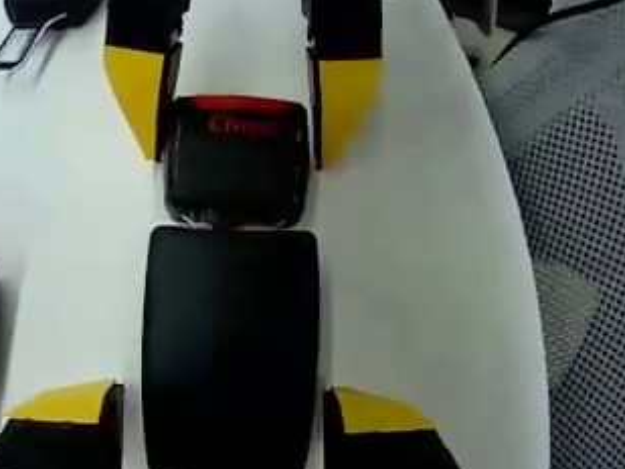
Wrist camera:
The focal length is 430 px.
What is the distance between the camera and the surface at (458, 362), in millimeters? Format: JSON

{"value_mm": 152}

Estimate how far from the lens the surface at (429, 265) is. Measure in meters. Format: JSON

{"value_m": 0.165}

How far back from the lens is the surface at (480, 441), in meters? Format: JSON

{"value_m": 0.141}

